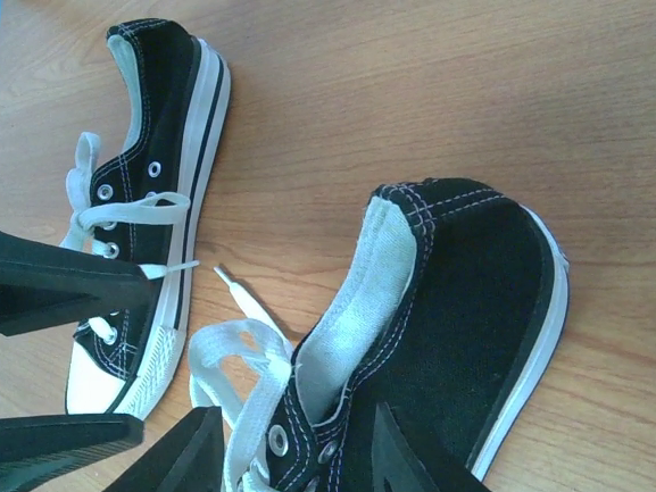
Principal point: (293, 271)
Relative to the point where the closed fingertips meet, find the position of the white sole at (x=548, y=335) along the camera axes x right, y down, z forward. Give the answer in meters.
(0.076, -0.015, 0.039)
hey, could you tell me where the shoe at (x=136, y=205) is compared to the gripper's fingertips? i'd like x, y, z in meters, with the camera's axes being x right, y down, z forward.
(-0.084, -0.070, 0.143)
Quick one: the metal eyelet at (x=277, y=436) relative to the gripper fingertips, in meters, axes x right, y down, z forward?
(-0.006, 0.020, 0.050)
